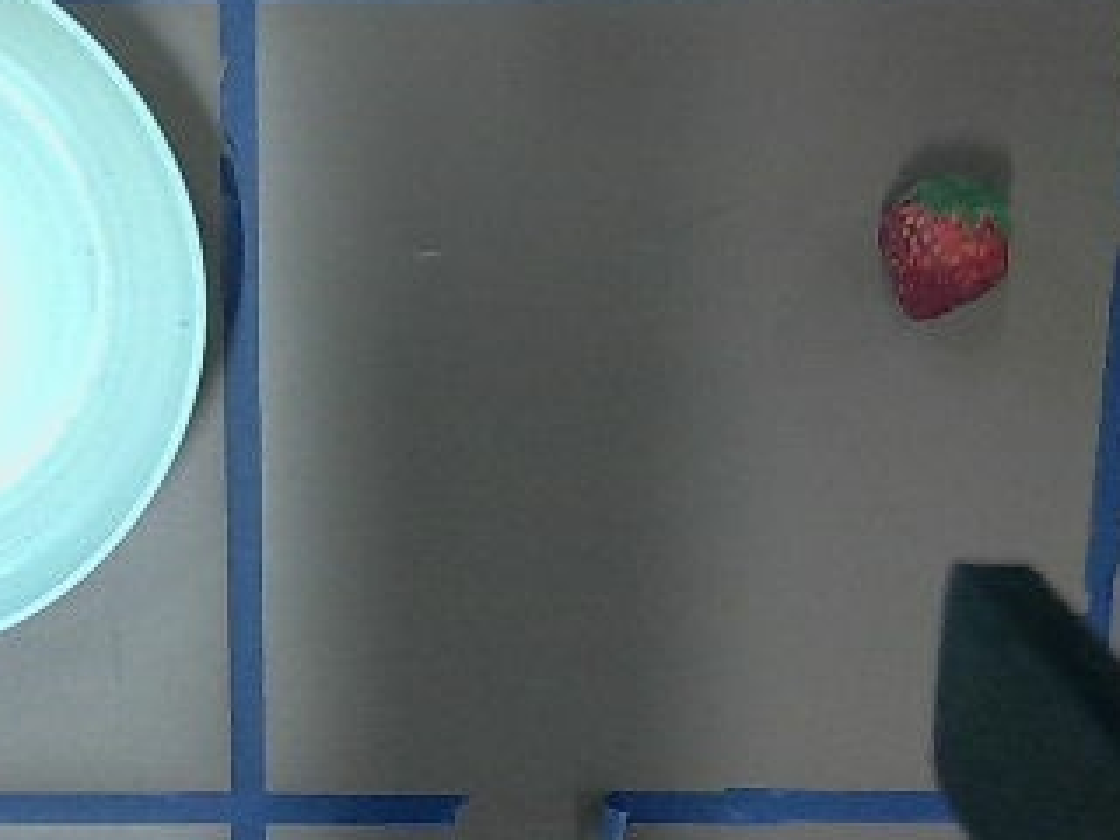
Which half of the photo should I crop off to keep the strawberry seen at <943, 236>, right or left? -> left
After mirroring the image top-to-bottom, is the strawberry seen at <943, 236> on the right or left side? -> right
